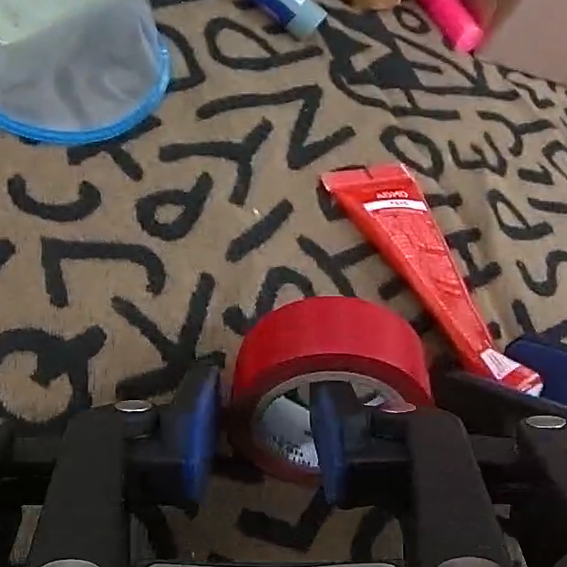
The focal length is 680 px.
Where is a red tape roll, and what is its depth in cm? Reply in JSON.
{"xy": [324, 338], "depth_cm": 13.1}
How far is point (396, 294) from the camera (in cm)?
21.4
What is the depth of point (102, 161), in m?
0.200
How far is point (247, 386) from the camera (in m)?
0.133
